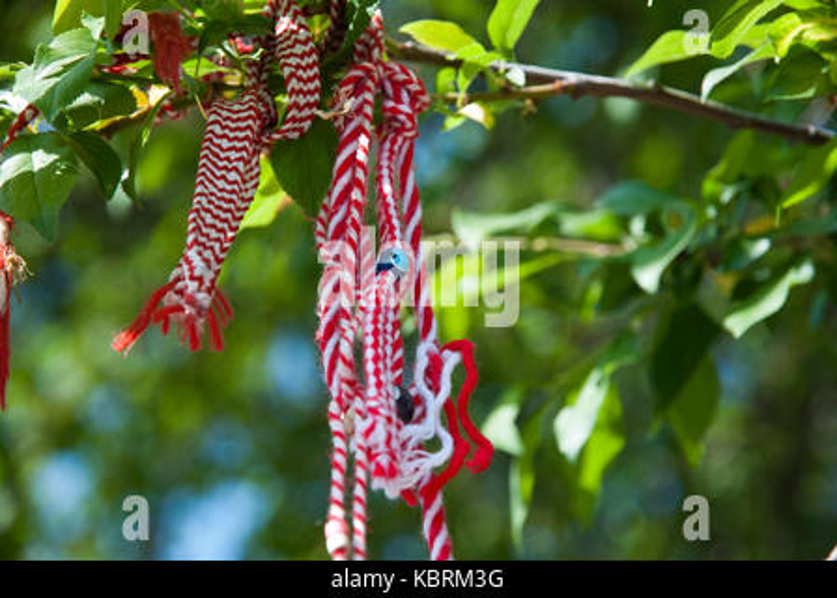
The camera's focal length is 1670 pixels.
[request] Could you tell me the width of the green leaf seen at [595, 423]? Report lengths in inches. Digits only.
[reply] 1
[request] depth check: the hanging string seen at [376, 320] vs the green leaf seen at [595, 423], which is farther
[reply] green leaf
[request] What's the distance to the red fringe seen at [185, 322] from the camera position? Report lengths in inches. Digits only.
[reply] 20
